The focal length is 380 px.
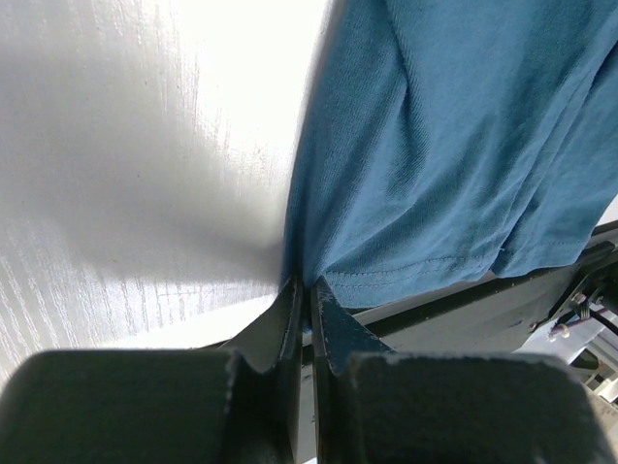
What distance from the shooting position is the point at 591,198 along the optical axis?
0.221 metres

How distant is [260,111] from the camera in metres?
0.098

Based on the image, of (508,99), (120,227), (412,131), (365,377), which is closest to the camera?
(365,377)

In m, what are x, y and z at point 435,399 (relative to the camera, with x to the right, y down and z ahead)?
(0.010, 0.014, 0.031)

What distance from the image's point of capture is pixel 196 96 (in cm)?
8.8

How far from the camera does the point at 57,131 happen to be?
0.258 feet

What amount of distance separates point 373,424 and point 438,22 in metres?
0.111

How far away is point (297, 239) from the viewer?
0.133 m

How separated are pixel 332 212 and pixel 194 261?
0.047 metres

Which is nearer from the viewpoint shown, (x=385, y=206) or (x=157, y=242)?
(x=157, y=242)

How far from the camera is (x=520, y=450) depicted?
0.093 feet

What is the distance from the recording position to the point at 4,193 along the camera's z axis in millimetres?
81

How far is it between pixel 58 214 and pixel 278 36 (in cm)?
6.6

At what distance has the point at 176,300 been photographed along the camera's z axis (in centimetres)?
12.5

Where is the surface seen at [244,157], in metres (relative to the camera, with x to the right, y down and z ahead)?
(-0.017, -0.020, 0.104)

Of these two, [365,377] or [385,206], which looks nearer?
[365,377]

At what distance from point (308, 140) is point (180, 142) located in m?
0.036

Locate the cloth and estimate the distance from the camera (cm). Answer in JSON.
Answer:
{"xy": [454, 145], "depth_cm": 14.5}
